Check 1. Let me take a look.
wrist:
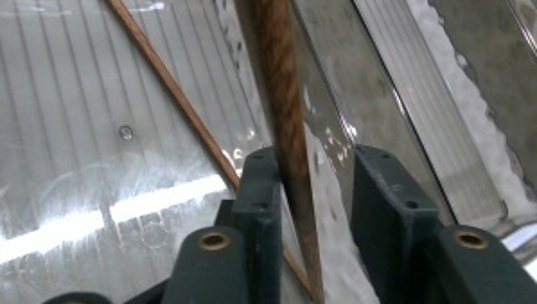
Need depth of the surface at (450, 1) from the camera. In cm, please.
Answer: ~30.7 cm
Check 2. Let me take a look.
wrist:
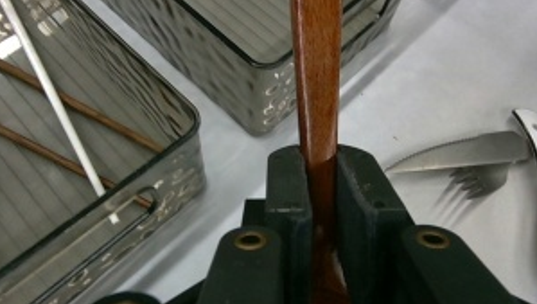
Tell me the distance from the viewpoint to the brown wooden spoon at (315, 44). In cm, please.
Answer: ~8.7 cm
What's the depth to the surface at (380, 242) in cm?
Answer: ~7.1 cm
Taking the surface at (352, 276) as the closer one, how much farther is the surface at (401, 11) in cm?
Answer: ~23.2 cm
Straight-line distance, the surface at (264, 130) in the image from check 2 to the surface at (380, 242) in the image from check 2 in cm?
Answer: ~18.1 cm
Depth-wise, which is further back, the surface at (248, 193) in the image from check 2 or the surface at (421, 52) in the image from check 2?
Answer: The surface at (421, 52) in the image from check 2
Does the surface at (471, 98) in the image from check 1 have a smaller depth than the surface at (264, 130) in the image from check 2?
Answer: Nope
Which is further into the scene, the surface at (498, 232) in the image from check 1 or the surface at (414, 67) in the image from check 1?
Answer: The surface at (414, 67) in the image from check 1
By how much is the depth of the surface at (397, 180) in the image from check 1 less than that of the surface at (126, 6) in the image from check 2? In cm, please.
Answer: 17.7 cm
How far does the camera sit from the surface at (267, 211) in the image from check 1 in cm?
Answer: ~7.7 cm
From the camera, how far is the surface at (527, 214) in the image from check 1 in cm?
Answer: ~28.0 cm
